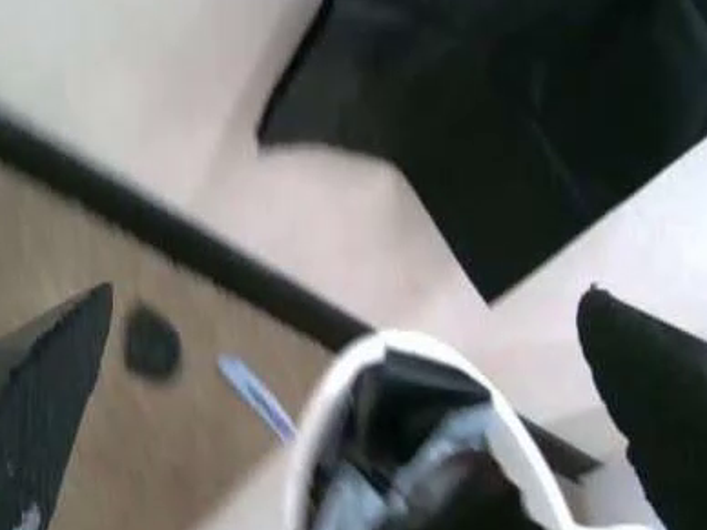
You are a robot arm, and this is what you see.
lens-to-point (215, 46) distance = 0.485 m
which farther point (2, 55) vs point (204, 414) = Point (204, 414)
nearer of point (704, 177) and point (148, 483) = Point (148, 483)
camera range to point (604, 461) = 0.986 m
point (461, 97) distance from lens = 0.498 m
